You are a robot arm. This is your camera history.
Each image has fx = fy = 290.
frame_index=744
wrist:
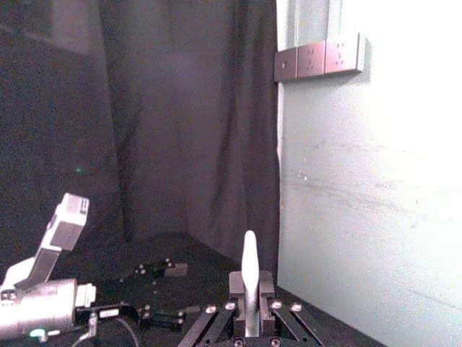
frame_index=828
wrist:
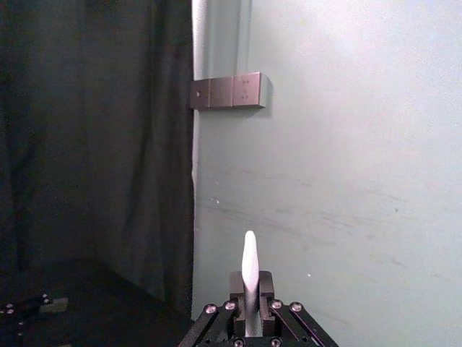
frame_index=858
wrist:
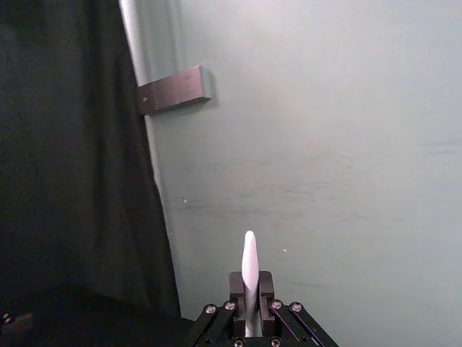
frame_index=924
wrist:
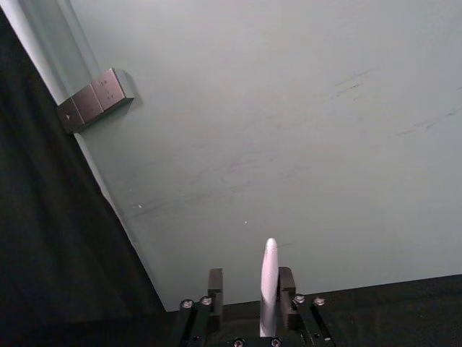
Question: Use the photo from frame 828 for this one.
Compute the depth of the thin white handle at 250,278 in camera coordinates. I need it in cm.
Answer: 14.8 cm

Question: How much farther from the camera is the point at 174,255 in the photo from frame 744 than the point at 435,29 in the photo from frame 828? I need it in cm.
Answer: 19.7 cm

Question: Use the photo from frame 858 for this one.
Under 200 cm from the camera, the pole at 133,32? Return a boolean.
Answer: true

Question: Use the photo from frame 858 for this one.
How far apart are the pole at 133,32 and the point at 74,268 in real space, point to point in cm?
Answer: 75.9 cm

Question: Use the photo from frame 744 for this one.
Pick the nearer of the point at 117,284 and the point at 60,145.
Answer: the point at 117,284

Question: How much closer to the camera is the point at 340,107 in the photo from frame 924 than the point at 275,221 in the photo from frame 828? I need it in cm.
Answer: 17.4 cm

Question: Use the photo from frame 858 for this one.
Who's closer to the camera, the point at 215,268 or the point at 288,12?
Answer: the point at 288,12

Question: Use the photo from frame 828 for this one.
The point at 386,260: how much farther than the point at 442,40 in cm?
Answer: 8.5 cm

